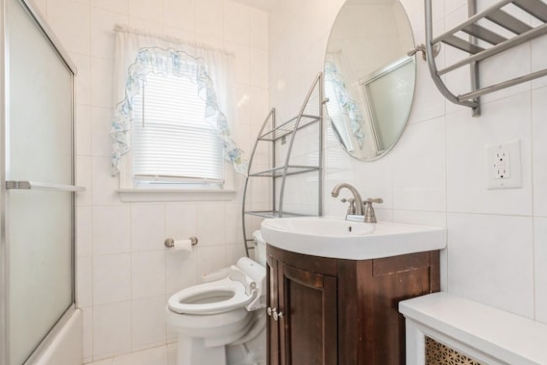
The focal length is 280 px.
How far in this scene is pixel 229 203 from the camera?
6.96ft

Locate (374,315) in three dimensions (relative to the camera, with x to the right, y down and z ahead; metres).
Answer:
(0.28, 0.37, 0.77)

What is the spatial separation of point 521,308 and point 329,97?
1176 mm

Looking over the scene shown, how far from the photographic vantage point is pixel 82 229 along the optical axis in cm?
176

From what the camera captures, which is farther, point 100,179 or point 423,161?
point 100,179

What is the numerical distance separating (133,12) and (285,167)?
4.92 ft

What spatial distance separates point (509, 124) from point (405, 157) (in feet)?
1.15

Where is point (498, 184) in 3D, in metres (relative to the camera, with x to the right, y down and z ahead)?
(0.62, 0.01, 0.75)

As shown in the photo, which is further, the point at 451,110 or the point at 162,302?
the point at 162,302

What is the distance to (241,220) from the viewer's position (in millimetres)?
2160

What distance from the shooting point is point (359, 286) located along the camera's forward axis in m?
0.75

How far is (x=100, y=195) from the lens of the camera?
1.80 meters

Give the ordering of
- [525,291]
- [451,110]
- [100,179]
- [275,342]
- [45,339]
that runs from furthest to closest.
[100,179]
[45,339]
[275,342]
[451,110]
[525,291]

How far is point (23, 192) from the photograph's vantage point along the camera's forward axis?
1187mm

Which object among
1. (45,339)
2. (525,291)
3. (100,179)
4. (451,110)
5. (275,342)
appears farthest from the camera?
(100,179)

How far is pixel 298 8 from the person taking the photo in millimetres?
1862

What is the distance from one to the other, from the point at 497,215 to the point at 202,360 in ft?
4.87

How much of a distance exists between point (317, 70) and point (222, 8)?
1.08 meters

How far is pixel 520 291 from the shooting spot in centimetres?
70

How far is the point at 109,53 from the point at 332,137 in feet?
5.08

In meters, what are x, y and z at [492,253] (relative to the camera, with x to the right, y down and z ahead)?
(0.61, 0.20, 0.76)

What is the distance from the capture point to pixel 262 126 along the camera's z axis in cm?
208

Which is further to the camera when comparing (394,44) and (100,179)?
(100,179)
